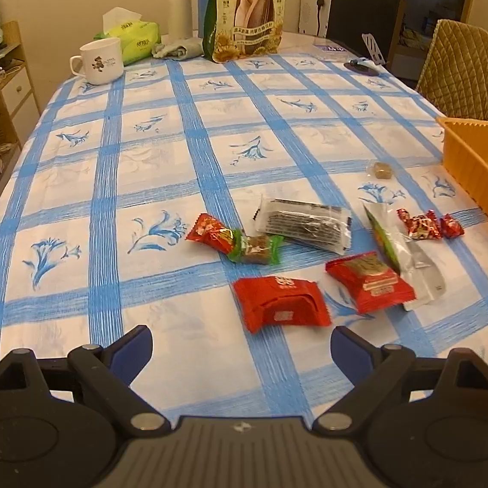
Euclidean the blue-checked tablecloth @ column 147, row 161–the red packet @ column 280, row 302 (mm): 246
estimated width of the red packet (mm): 36
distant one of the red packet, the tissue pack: tissue pack
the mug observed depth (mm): 493
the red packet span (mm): 64
